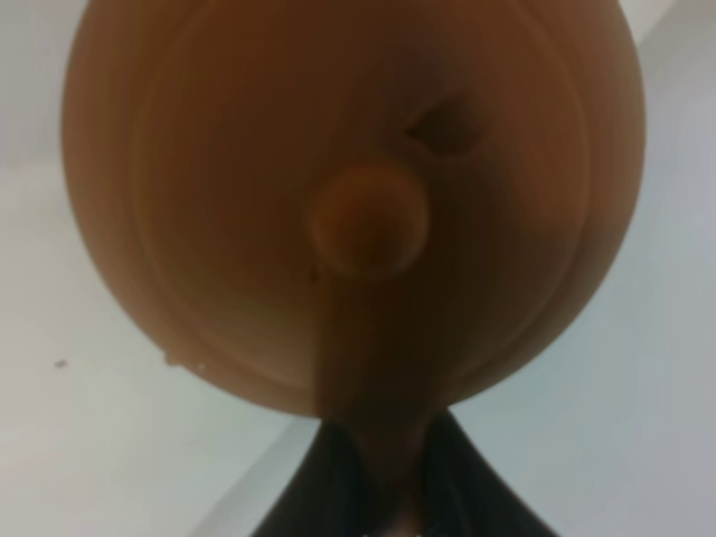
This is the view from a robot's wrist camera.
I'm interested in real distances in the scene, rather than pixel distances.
| the spot at (x=302, y=502) to the spot at (x=468, y=454) dist | 26 millimetres |
| the spot at (x=340, y=521) to the spot at (x=355, y=480) dist | 13 millimetres |
| the spot at (x=323, y=469) to the spot at (x=348, y=517) dist | 7 millimetres |
| measured depth of the spot at (x=305, y=479) | 94 millimetres |
| the spot at (x=302, y=502) z distance from camera | 88 millimetres |
| camera-to-spot at (x=348, y=517) distance | 93 millimetres |
| sensor-to-spot at (x=340, y=521) distance | 87 millimetres |
| the spot at (x=468, y=454) depth estimate | 100 millimetres |
